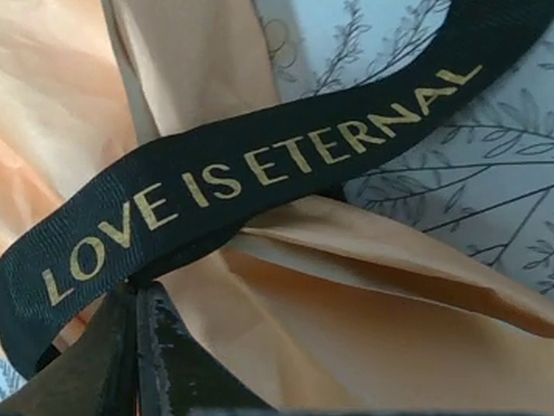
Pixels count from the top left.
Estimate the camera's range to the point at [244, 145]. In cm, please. 16 cm
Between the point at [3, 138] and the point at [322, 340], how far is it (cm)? 10 cm
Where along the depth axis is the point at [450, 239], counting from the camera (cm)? 18 cm
